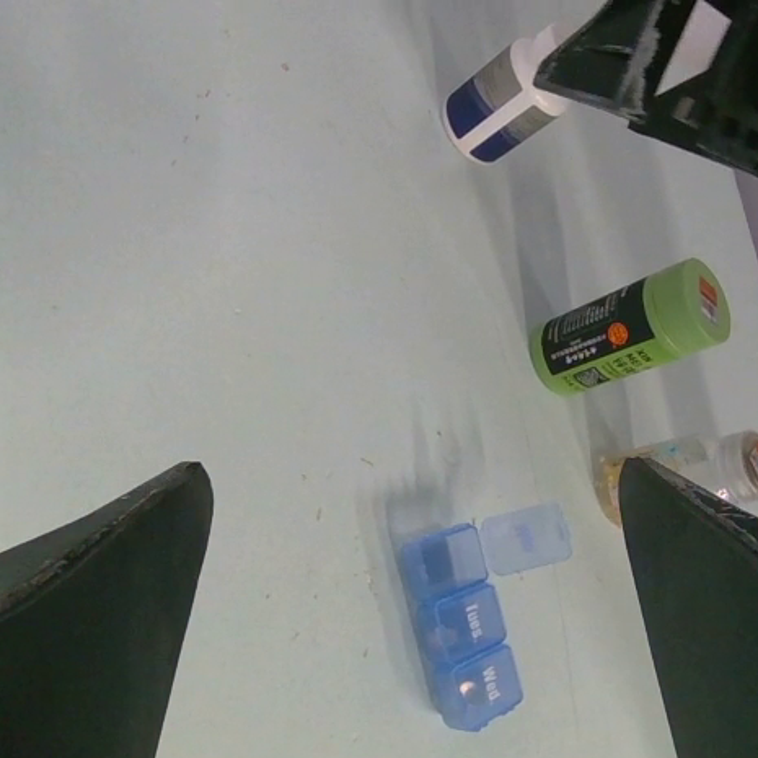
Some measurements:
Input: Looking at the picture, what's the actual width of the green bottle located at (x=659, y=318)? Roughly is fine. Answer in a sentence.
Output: It measures about 47 millimetres.
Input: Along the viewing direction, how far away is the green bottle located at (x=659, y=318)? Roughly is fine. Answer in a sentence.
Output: It's 373 millimetres away.
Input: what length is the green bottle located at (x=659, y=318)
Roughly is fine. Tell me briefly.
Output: Maybe 113 millimetres.
